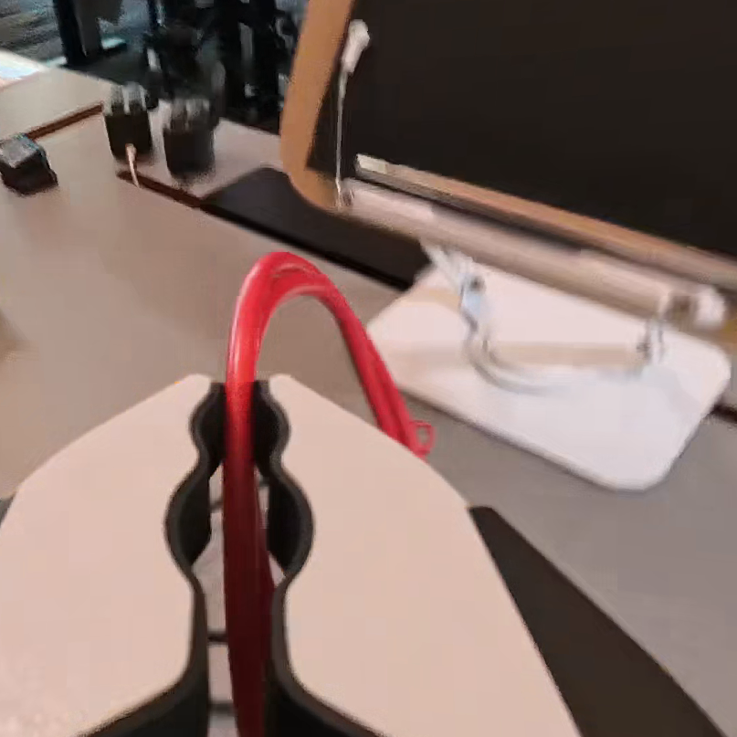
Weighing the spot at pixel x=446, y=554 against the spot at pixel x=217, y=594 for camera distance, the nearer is the spot at pixel x=446, y=554.
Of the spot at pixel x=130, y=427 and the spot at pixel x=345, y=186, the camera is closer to the spot at pixel x=130, y=427.
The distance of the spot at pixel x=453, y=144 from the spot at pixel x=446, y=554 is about 361 mm.
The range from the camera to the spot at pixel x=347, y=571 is 85 mm.
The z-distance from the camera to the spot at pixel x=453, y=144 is 422 mm.
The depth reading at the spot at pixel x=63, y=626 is 71 mm.
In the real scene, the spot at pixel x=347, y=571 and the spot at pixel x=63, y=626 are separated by 33 mm, point to point.
